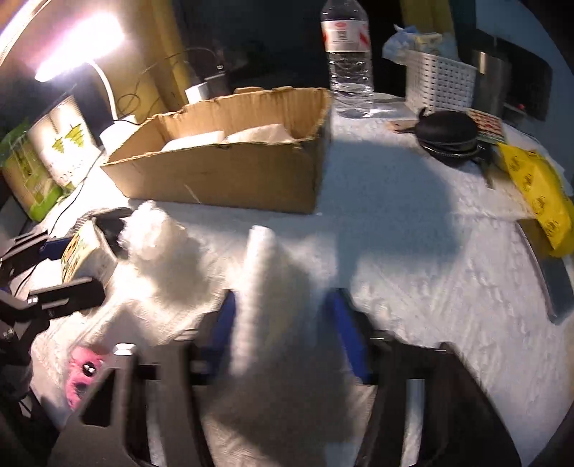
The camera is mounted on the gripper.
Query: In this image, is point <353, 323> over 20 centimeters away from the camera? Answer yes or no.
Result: No
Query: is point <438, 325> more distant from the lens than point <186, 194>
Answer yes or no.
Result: No
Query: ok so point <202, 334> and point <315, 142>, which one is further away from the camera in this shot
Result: Point <315, 142>
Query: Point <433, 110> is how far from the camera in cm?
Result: About 24 centimeters
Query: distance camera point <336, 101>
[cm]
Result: About 29 centimeters
